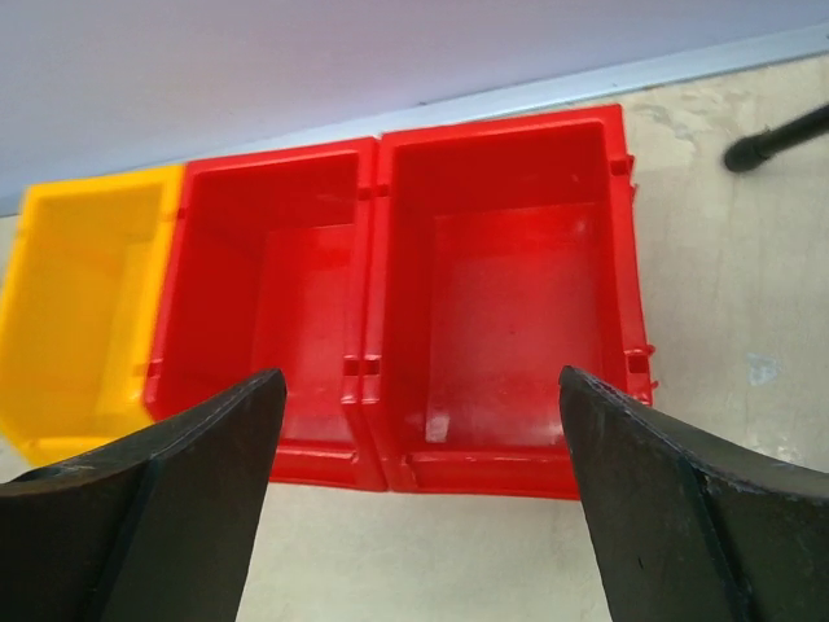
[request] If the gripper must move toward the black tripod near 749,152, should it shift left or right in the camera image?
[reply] right
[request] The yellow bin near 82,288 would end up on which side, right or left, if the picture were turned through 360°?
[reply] left
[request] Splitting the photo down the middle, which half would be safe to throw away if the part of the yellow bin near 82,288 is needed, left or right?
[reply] right
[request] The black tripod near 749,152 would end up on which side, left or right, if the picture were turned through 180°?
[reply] left
